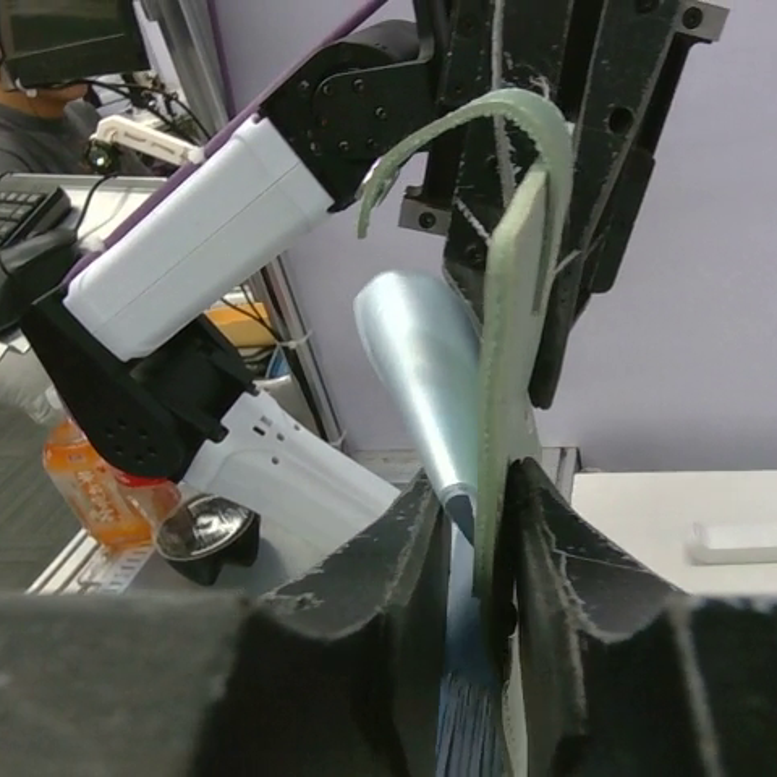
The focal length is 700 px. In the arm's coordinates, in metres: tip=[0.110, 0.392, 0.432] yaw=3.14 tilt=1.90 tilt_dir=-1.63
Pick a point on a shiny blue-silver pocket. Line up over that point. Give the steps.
Shiny blue-silver pocket: pixel (428, 373)
Going straight down, the gripper lands at: (479, 469)
Offset right in the picture ≈ -0.008 m
Offset up in the picture ≈ 0.009 m
Picture right, in the arm's axes = (cos(yaw), sin(yaw)) = (cos(3.14), sin(3.14)) = (-1.000, 0.002)
Picture up, in the arm's axes = (-sin(yaw), cos(yaw)) = (-0.002, -1.000)
Move = offset right × picture right + offset up × picture up = -0.008 × (-1.000, 0.002) + 0.009 × (-0.002, -1.000) = (0.008, -0.009) m
New position = tip + move = (0.110, 0.392) + (0.008, -0.009) = (0.118, 0.383) m
Length of the move = √(0.008² + (-0.009)²) = 0.012 m
Lined up to begin with (within 0.02 m)? 0.012 < 0.02, so yes
